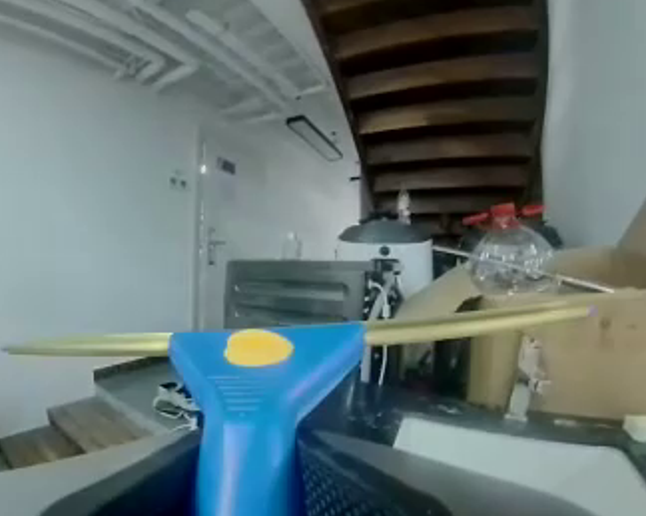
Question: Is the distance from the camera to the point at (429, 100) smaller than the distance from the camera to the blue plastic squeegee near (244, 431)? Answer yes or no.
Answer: no

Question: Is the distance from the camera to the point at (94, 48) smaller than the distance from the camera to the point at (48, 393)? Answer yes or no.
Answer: no

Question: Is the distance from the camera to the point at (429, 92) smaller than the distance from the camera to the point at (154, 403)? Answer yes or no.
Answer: no

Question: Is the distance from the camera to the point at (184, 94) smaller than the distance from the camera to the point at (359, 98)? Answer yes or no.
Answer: no

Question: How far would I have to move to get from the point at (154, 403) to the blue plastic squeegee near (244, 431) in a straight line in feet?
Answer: approximately 5.7 feet

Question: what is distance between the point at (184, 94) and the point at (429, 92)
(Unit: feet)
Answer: approximately 6.4 feet

